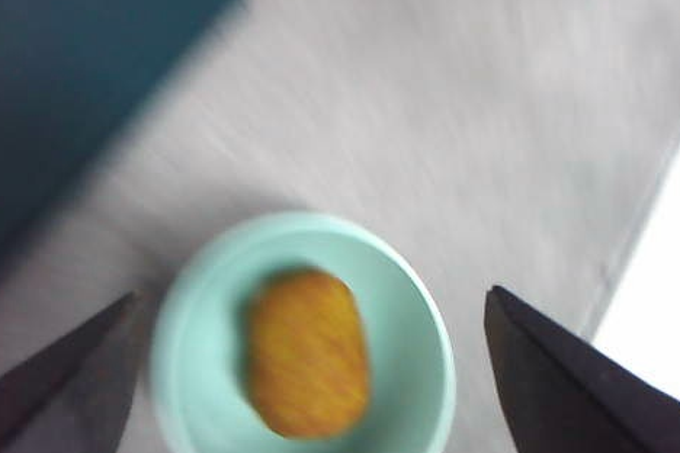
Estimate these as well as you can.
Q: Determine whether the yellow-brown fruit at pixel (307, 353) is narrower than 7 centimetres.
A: yes
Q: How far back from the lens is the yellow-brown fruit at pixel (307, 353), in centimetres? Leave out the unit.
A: 28.1
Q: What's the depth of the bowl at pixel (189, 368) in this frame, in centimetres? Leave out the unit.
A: 29.6
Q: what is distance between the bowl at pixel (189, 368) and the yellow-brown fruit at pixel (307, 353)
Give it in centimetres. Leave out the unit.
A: 5.6
